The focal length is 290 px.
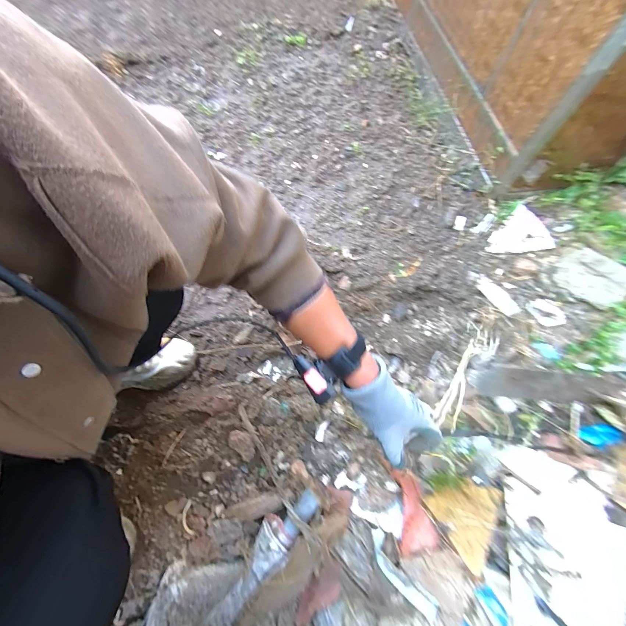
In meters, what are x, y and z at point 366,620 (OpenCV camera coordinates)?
(0.071, 0.405, 0.383)

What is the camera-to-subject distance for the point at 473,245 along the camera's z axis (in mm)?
730

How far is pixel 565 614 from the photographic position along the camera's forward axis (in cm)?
36.5

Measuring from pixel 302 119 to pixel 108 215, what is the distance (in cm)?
97.2

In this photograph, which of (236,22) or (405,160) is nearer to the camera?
(405,160)

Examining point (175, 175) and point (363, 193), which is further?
point (363, 193)

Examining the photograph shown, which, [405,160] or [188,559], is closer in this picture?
[188,559]

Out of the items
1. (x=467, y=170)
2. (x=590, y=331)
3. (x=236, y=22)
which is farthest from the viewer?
(x=236, y=22)

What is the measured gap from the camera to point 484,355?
55.8 centimetres

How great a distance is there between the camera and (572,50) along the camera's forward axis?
540 millimetres

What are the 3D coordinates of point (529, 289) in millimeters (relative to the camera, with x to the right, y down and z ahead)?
(491, -54, 659)

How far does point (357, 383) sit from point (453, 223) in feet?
1.947

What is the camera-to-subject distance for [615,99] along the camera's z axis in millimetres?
562

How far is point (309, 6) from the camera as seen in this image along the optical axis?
3.956ft

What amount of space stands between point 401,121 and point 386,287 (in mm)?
583

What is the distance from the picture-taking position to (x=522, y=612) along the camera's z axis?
0.383 meters

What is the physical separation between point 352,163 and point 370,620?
964 mm

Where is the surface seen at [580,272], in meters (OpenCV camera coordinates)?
(0.578, -0.088, 0.630)

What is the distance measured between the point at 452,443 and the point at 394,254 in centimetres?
43.8

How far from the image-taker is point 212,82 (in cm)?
100.2

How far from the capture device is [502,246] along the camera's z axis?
2.326 feet

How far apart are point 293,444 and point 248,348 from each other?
209 millimetres

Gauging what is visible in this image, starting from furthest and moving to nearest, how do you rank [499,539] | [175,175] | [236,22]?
[236,22], [499,539], [175,175]
